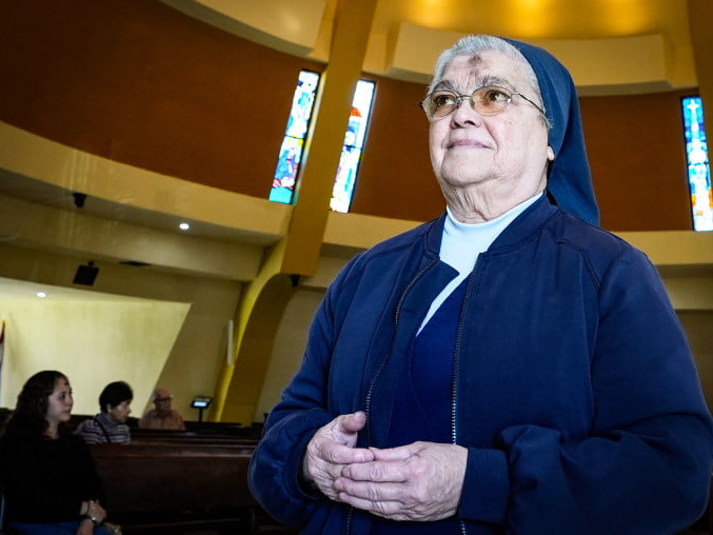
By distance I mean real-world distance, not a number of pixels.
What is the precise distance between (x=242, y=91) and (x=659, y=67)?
5.35 meters

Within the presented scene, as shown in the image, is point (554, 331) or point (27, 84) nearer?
point (554, 331)

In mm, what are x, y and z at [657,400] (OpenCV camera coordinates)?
(397, 176, 830)

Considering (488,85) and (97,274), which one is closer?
(488,85)

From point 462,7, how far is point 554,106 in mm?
8193

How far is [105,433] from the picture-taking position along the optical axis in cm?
489

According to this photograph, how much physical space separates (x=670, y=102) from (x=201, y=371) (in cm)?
755

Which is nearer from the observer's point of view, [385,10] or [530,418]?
[530,418]

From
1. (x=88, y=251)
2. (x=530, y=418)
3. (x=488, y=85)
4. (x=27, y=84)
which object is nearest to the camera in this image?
(x=530, y=418)

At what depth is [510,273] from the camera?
0.99m

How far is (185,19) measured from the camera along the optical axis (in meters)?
7.53

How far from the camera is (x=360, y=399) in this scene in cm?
102

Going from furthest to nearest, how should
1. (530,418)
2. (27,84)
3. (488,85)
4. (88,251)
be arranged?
(88,251) → (27,84) → (488,85) → (530,418)

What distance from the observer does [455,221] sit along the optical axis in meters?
1.16

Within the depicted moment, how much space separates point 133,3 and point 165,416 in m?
4.65

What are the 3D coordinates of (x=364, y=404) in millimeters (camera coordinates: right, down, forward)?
(13, 218, 1006)

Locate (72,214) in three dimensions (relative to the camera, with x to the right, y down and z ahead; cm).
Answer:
(-348, -65, 785)

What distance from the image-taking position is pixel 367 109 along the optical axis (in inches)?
355

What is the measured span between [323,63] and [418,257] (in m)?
7.74

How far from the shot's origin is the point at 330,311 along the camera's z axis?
1256 millimetres

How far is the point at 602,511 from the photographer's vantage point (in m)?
0.79

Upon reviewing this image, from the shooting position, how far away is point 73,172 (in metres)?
6.96

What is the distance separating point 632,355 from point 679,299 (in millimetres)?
8446
